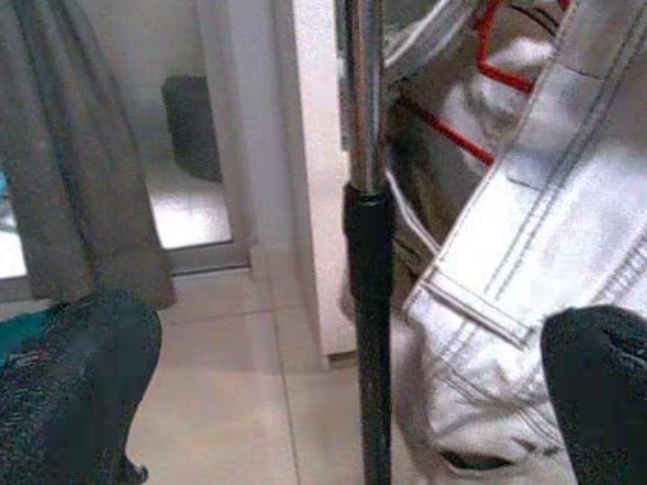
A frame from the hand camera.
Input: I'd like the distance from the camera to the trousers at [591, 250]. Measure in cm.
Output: approximately 28 cm
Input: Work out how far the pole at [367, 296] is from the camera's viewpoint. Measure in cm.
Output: approximately 39 cm
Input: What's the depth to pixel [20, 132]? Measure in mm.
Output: approximately 1073 mm
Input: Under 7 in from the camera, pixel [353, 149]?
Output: no
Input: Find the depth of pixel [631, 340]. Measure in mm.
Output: approximately 81 mm
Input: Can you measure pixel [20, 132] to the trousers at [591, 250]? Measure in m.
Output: approximately 1.05 m
